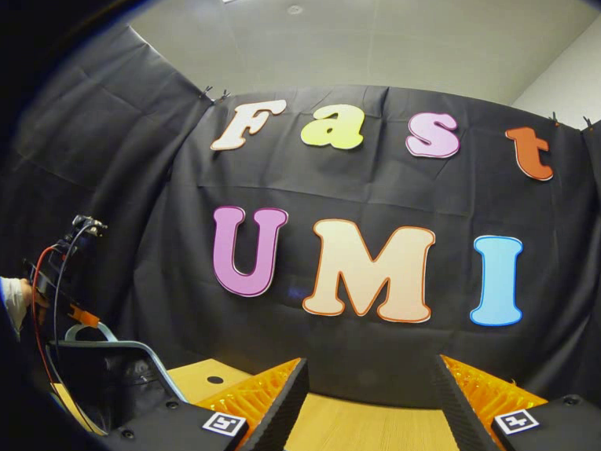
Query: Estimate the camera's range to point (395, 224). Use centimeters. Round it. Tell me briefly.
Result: The range from the camera to point (395, 224) is 72 cm.
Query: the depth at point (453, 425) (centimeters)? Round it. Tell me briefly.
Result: In camera coordinates, point (453, 425) has a depth of 6 cm.
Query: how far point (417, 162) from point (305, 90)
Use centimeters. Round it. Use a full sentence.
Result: The vector from point (417, 162) to point (305, 90) has a length of 74 cm.
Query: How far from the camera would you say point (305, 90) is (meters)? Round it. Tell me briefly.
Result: The camera sees point (305, 90) at a depth of 1.12 m.
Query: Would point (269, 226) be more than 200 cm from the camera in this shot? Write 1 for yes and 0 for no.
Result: 0
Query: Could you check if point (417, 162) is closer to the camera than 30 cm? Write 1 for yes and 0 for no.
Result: 0
